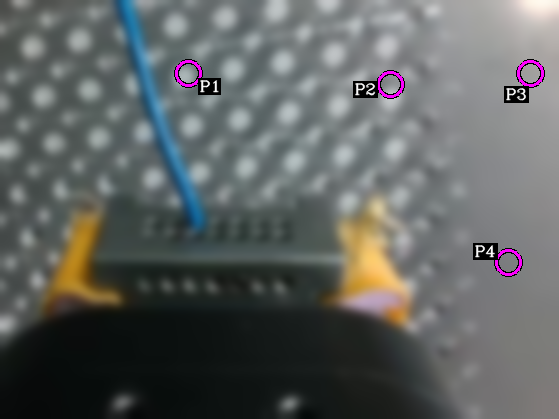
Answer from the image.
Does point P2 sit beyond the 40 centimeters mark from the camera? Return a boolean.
false
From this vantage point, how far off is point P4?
28.6 centimeters
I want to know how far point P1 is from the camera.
26.7 centimeters
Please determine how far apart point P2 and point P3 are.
5.1 centimeters
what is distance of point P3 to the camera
26.4 centimeters
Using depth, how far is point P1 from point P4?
15.1 centimeters
